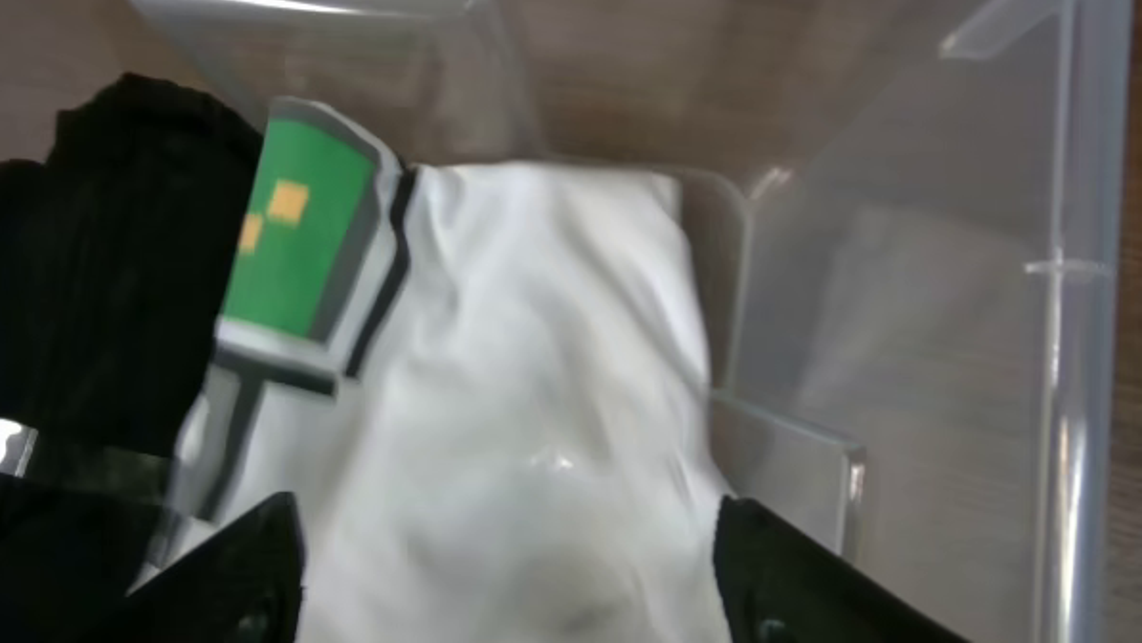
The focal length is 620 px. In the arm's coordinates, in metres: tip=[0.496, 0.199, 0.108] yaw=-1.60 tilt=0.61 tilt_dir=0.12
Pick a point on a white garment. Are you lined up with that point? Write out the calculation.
White garment: pixel (498, 471)
Spot straight below the gripper: (550, 478)
Gap right in the image ≈ -0.013 m
Gap up in the image ≈ 0.002 m
Image right, in the arm's axes = (cos(yaw), sin(yaw)) = (cos(-1.60), sin(-1.60)) = (-0.029, -1.000)
Image up, in the arm's axes = (-sin(yaw), cos(yaw)) = (1.000, -0.029)
Move = gap right × image right + gap up × image up = -0.013 × (-0.029, -1.000) + 0.002 × (1.000, -0.029) = (0.002, 0.013) m
Target = tip + move = (0.496, 0.199) + (0.002, 0.013) = (0.498, 0.212) m
Distance to move = √(0.002² + 0.013²) = 0.013 m
Lined up (within 0.02 m)? 0.013 < 0.02, so yes
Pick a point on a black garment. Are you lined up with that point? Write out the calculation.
Black garment: pixel (81, 249)
Spot straight below the gripper: (550, 478)
Gap right in the image ≈ -0.128 m
Gap up in the image ≈ 0.059 m
Image right, in the arm's axes = (cos(yaw), sin(yaw)) = (cos(-1.60), sin(-1.60)) = (-0.029, -1.000)
Image up, in the arm's axes = (-sin(yaw), cos(yaw)) = (1.000, -0.029)
Move = gap right × image right + gap up × image up = -0.128 × (-0.029, -1.000) + 0.059 × (1.000, -0.029) = (0.063, 0.126) m
Target = tip + move = (0.496, 0.199) + (0.063, 0.126) = (0.559, 0.325) m
Distance to move = √(0.063² + 0.126²) = 0.141 m
Lined up (within 0.02 m)? 0.141 ≥ 0.02, so no
